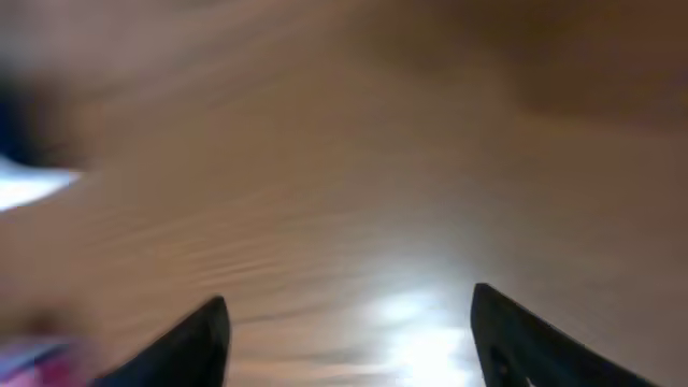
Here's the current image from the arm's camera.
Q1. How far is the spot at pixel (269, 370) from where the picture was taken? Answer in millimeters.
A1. Somewhere near 246 mm.

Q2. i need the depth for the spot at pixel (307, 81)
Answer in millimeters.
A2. Roughly 191 mm.

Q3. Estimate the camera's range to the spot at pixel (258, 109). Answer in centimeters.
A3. 21 cm or so.

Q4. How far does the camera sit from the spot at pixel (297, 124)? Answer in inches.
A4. Its depth is about 8 in.

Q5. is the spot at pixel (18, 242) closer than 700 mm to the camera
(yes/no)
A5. yes

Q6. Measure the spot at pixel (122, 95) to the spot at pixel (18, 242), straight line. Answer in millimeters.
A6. Looks like 246 mm.

